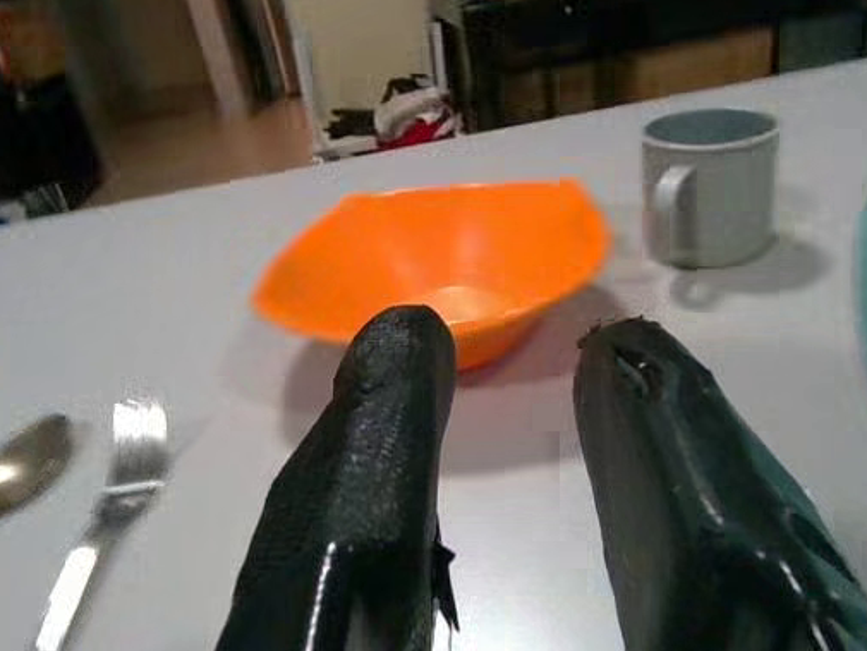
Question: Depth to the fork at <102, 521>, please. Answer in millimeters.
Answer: 295 mm

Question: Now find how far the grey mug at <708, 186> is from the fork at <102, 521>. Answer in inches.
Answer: 13.4 in

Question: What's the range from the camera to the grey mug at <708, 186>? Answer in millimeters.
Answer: 381 mm

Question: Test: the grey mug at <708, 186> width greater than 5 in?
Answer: No

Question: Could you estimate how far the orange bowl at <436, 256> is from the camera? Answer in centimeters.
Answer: 42.1 cm

